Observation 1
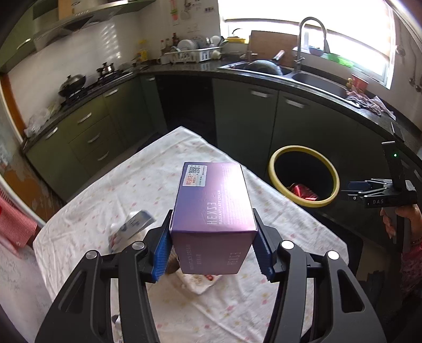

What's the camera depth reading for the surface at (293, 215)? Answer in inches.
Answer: 11.3 inches.
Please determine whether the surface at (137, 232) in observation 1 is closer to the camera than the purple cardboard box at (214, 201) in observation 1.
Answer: No.
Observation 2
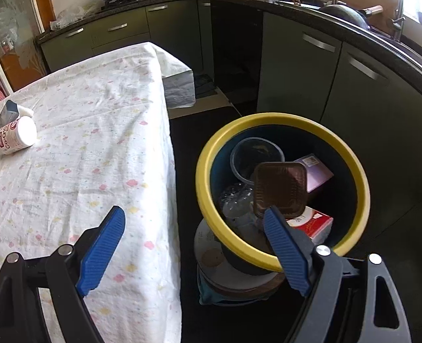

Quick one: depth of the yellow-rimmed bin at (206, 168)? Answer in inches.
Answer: 9.5 inches.
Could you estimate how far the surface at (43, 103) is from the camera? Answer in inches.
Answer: 11.6 inches.
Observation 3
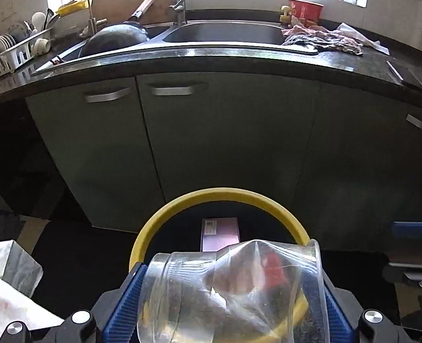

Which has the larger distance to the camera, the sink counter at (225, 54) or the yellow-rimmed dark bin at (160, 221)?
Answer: The sink counter.
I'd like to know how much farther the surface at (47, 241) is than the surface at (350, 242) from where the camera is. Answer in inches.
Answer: 8.2 inches.
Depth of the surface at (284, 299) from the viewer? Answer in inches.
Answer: 3.2 inches.
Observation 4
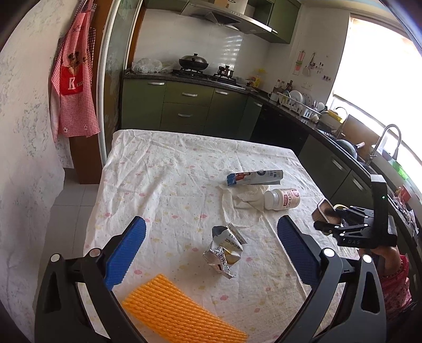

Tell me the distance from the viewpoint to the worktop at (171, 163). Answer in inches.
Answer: 14.7 inches.
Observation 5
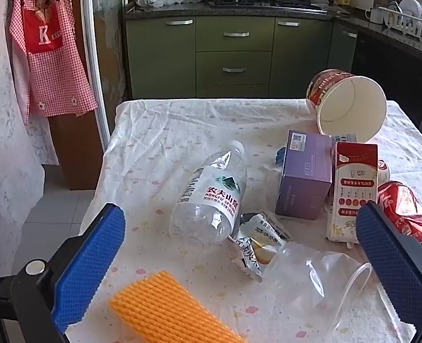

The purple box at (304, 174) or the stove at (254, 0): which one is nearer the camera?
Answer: The purple box.
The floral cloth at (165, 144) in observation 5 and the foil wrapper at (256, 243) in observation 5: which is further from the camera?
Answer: The floral cloth.
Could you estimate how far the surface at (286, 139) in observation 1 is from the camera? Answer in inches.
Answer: 31.4 inches.
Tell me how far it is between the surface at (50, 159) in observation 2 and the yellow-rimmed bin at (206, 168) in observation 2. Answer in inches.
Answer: 7.9 inches.
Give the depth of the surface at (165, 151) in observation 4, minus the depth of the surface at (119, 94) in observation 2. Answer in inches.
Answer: 5.0 inches.
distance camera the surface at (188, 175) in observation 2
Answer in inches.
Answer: 41.0 inches.
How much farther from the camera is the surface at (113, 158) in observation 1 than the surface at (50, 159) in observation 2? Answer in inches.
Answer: 48.1 inches.
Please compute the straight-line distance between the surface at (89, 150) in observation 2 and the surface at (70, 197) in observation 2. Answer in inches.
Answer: 2.5 inches.
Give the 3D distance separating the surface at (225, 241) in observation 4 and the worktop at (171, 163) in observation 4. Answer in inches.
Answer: 8.9 inches.
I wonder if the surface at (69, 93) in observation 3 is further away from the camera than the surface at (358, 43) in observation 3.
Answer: No.
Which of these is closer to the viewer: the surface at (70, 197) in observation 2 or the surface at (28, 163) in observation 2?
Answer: The surface at (70, 197) in observation 2.
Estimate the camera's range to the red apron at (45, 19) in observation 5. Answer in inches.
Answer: 30.9 inches.
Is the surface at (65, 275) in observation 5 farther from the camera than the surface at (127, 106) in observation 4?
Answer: No.
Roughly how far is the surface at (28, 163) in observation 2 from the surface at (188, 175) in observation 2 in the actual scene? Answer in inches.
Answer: 33.8 inches.
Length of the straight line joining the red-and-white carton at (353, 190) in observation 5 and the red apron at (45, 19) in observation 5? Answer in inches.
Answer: 41.7 inches.
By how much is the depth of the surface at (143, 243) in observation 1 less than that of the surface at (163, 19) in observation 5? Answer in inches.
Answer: 52.1 inches.
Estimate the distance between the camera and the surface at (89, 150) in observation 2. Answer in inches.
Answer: 8.0 inches.
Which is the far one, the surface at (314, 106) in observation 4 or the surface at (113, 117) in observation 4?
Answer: The surface at (314, 106) in observation 4.
